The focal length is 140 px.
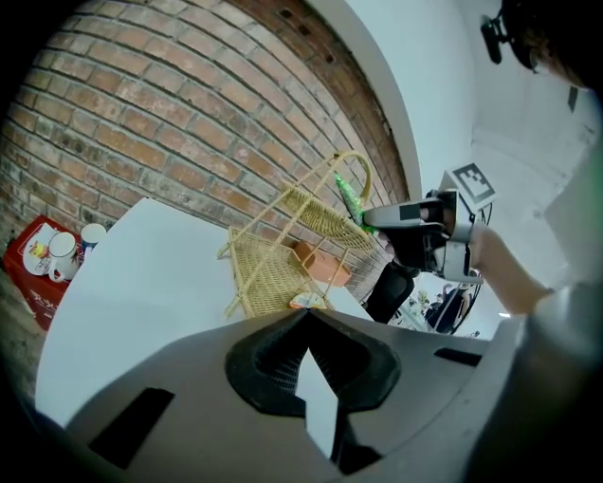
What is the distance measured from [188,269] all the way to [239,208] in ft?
0.799

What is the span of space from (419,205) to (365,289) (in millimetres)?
1599

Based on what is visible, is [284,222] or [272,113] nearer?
[272,113]

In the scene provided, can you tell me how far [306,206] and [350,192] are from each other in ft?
0.240

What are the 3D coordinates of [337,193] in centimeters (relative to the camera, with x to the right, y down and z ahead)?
(14.3, -19.5, 55.1)

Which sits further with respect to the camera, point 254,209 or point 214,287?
point 254,209

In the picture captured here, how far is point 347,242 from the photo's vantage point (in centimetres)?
21.9

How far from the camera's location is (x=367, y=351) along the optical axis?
0.049 metres

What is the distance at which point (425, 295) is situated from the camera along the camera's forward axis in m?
1.444

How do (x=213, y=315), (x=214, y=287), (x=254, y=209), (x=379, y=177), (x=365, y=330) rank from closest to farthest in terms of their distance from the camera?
(x=365, y=330) < (x=213, y=315) < (x=214, y=287) < (x=254, y=209) < (x=379, y=177)

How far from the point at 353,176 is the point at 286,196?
419mm

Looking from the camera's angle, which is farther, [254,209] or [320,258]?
[320,258]

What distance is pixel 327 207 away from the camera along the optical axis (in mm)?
172

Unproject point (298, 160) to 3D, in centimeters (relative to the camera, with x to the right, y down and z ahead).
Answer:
(-1.1, -25.0, 40.9)

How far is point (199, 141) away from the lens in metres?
0.260

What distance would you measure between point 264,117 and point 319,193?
309 mm

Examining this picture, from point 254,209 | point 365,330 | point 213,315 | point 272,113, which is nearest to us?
point 365,330

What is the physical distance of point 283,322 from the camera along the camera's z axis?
0.080 meters

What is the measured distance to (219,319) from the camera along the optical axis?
0.182 m

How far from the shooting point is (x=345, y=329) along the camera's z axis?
0.068m

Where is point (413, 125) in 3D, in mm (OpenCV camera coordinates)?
(411, -426, 354)

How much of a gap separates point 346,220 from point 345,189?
7.7cm

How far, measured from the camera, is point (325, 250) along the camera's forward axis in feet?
2.352
